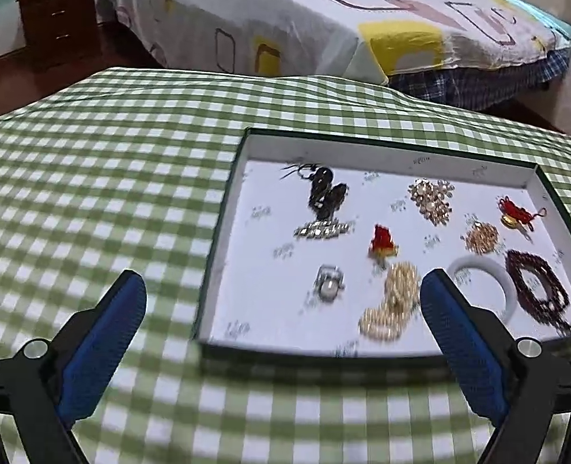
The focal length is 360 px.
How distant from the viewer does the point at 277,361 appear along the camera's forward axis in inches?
8.00

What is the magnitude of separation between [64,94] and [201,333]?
471mm

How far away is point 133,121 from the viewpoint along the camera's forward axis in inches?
14.81

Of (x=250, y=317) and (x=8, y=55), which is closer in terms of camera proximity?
(x=250, y=317)

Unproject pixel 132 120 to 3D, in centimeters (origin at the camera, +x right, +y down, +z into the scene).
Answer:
(-18.1, -12.6, 37.6)

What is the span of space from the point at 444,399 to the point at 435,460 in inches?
1.72

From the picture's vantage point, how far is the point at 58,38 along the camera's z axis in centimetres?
144.9

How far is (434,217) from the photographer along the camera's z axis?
1.007 feet

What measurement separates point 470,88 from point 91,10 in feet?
6.22

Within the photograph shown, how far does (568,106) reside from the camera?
1.24 metres

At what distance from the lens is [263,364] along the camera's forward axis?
8.27 inches

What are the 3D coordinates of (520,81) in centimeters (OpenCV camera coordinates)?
(81.4, -48.2, 94.5)

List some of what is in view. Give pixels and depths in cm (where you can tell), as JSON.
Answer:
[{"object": "ring", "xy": [329, 285]}, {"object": "wooden nightstand", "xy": [57, 14], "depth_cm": 134.2}, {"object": "dark red bead bracelet", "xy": [535, 287]}, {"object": "white bangle", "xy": [486, 274]}, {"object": "dark pendant", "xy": [320, 190], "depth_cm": 31.3}, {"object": "red-and-gold charm", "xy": [382, 241], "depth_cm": 26.3}]

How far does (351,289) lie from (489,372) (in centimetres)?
18.8

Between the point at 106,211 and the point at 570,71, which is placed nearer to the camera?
the point at 106,211

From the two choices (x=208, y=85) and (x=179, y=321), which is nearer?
(x=179, y=321)

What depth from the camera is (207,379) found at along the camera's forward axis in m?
0.21

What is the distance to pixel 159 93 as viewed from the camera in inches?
16.20
